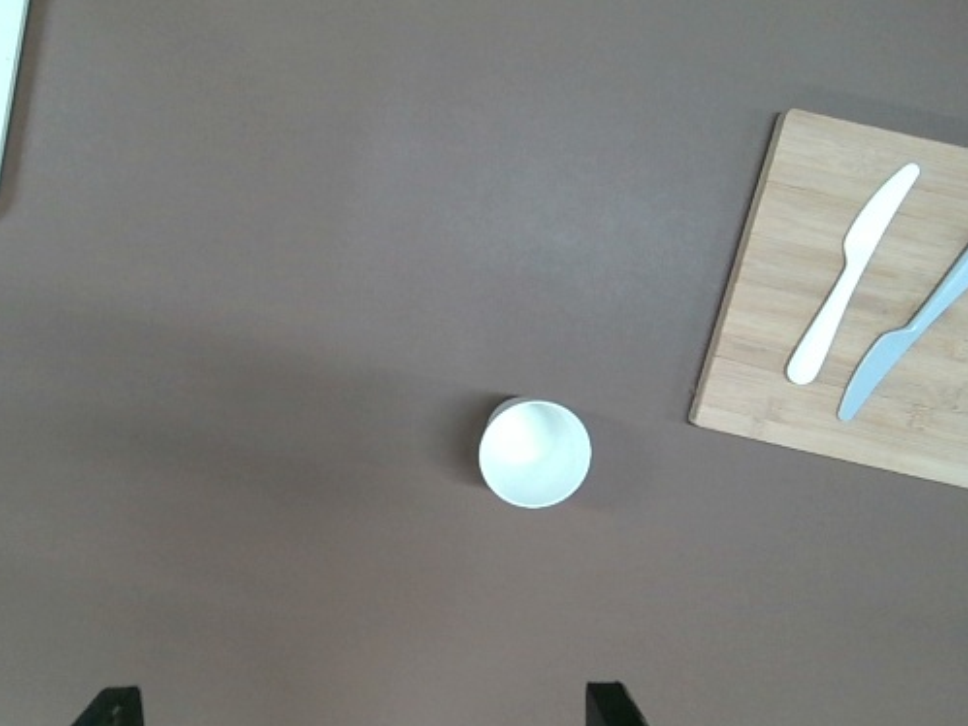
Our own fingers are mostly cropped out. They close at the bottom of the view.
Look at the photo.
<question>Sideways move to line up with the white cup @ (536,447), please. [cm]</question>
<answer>11.2 right</answer>
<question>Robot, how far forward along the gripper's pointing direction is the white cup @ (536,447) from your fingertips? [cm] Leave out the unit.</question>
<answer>43.1</answer>
